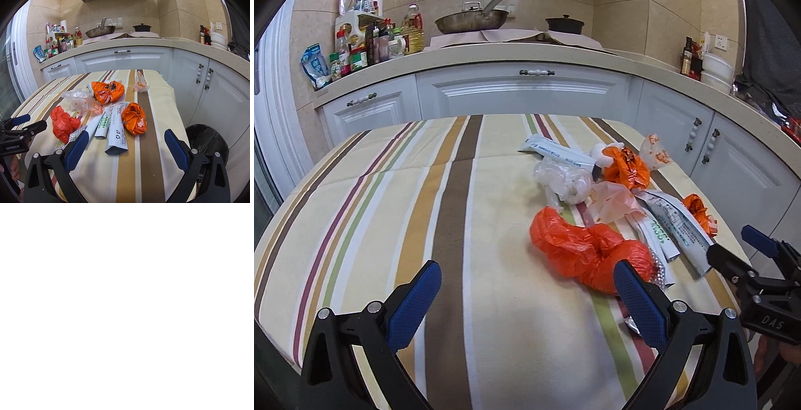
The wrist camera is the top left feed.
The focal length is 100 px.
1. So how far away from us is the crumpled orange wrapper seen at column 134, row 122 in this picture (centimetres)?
Roughly 14.7 centimeters from the viewpoint.
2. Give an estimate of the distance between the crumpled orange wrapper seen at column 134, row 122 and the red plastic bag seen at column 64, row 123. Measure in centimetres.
Just about 11.8 centimeters.
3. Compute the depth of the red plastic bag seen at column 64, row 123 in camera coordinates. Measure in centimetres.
Around 13.5 centimeters.
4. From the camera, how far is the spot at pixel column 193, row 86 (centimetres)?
About 47.9 centimeters from the camera.
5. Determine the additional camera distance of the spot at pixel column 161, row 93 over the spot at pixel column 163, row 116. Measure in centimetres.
Just about 7.1 centimeters.
